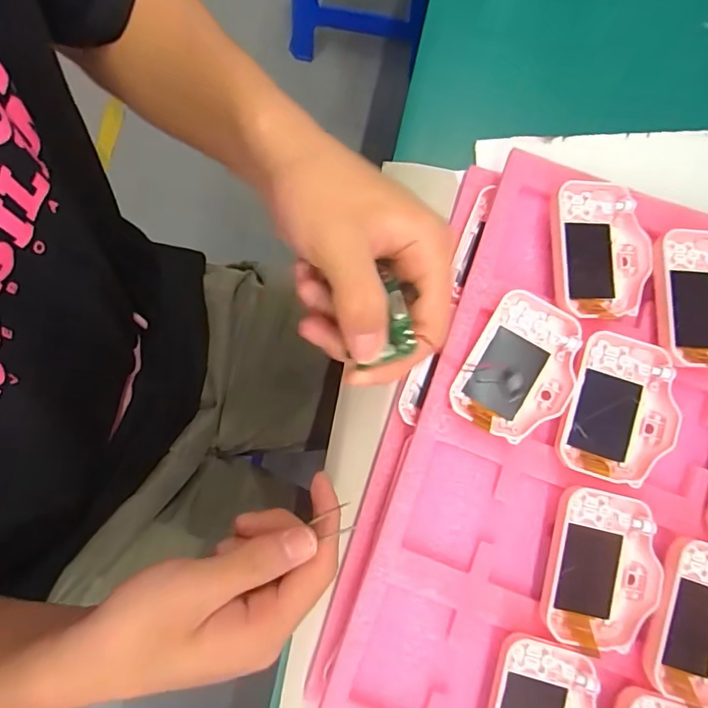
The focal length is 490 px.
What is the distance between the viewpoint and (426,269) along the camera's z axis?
0.233 metres

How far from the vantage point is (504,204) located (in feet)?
1.057

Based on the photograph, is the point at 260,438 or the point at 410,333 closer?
the point at 410,333

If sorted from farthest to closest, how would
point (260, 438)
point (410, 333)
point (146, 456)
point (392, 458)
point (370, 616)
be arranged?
point (260, 438), point (146, 456), point (392, 458), point (370, 616), point (410, 333)

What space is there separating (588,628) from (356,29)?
3.743 feet

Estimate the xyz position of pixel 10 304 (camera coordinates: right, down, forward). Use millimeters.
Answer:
(-178, -25, 254)

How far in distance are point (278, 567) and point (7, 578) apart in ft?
0.814

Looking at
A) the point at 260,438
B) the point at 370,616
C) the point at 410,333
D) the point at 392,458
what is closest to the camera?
the point at 410,333

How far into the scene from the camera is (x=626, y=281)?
1.035ft

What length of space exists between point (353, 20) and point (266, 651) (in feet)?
3.713

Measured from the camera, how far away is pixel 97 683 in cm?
22.8

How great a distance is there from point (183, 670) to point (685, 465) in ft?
0.984

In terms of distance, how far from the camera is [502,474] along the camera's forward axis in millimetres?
299

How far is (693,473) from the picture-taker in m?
0.298

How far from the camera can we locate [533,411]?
297 millimetres

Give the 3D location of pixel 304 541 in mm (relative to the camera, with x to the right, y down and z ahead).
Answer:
(-25, 94, 249)

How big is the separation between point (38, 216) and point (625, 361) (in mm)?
340

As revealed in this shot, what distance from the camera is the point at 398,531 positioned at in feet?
0.953

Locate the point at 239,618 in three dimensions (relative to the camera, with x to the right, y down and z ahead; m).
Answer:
(-0.055, 0.127, 0.237)

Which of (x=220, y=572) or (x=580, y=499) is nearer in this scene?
(x=220, y=572)

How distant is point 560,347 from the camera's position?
300 mm

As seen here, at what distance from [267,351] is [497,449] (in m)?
0.264
